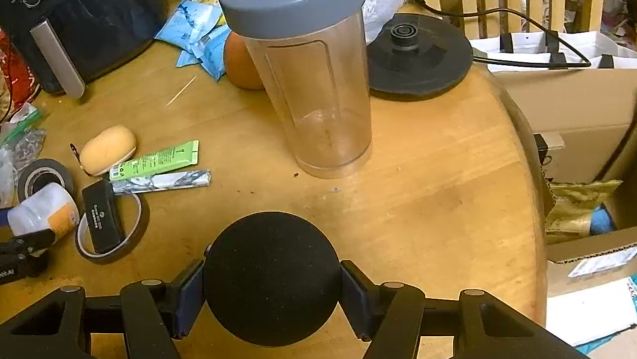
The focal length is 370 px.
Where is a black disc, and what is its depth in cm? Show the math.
Pixel: (272, 268)
Edges: (272, 212), (272, 345)
Apparent span = 345 − 212 = 133 px
Real span ≈ 4.9 cm
Depth = focal length × real span / apparent span = 370 × 4.9 / 133 = 13.6 cm
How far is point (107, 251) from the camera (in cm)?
32.5
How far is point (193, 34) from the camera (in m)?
0.489
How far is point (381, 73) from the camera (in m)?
0.355
